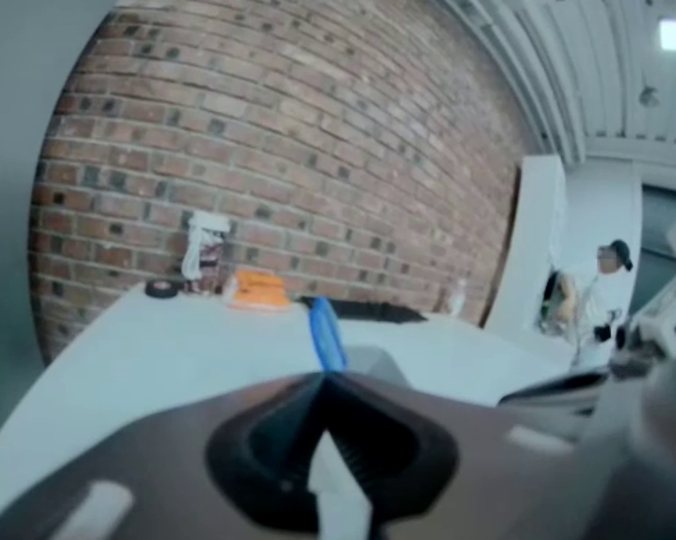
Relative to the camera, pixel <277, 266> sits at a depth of 0.546 m.
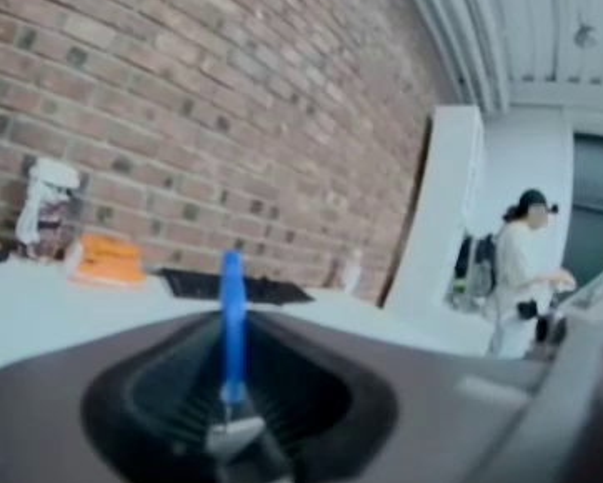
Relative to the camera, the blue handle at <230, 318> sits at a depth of 0.111 m.
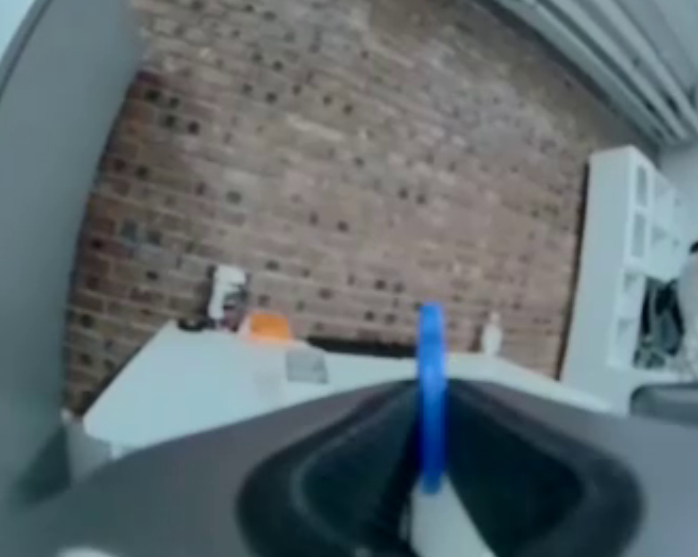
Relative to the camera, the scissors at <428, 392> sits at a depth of 0.108 m.
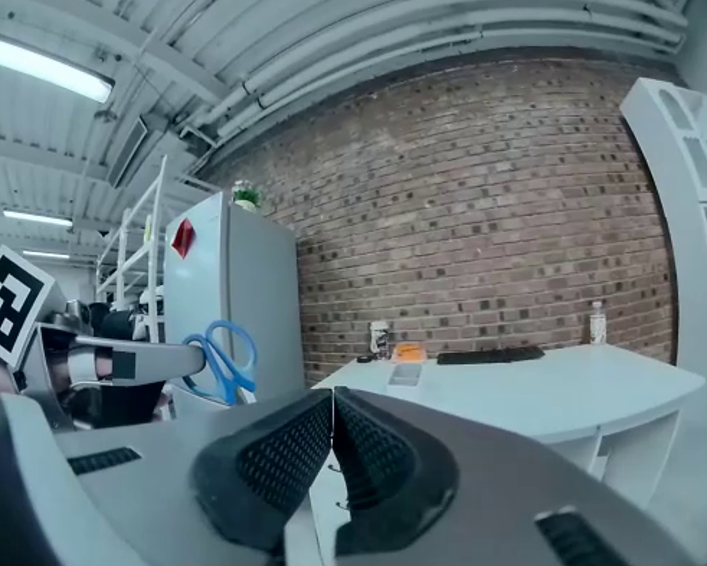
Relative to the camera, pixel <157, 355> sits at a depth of 0.124 m.
